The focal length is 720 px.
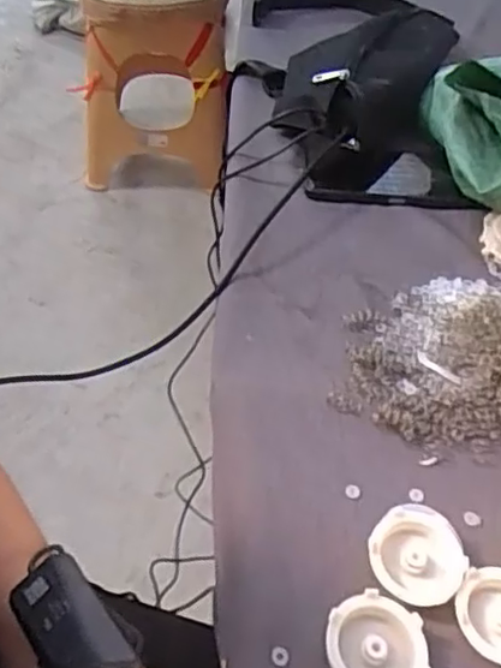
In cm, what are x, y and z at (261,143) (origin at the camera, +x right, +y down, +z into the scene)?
(1.1, -20.2, 74.6)

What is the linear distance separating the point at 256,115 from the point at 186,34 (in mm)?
629

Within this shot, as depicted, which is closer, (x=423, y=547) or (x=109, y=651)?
(x=109, y=651)

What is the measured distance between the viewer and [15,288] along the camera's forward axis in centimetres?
153.3

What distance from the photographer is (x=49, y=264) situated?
1566 millimetres

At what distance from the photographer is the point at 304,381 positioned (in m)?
0.545

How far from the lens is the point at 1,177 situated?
172.9 centimetres

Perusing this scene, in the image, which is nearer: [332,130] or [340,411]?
[340,411]

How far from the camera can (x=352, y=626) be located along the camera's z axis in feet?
1.409

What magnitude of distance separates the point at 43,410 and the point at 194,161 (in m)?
0.704

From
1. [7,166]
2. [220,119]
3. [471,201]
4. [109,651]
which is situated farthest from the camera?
[7,166]

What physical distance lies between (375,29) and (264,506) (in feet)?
1.864

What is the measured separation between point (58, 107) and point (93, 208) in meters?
0.447

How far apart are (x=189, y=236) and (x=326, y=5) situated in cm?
90.9

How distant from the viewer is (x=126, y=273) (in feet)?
5.181

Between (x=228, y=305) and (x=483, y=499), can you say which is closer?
(x=483, y=499)

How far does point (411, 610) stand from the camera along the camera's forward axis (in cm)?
43.2

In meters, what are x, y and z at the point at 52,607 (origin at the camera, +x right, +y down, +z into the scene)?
(-0.087, 0.118, 0.321)

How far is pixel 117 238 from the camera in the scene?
161.9cm

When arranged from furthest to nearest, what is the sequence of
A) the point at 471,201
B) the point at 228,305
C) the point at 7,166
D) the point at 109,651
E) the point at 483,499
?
the point at 7,166
the point at 471,201
the point at 228,305
the point at 483,499
the point at 109,651

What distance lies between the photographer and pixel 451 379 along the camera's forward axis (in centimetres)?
54.5

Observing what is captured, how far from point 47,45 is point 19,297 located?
106.4 cm

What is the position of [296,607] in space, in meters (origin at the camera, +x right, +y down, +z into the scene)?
(0.026, 0.158, 0.437)
